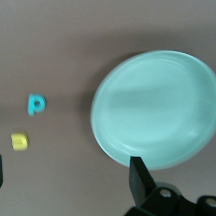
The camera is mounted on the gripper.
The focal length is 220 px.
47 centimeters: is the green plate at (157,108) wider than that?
No
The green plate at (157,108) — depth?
Roughly 347 millimeters
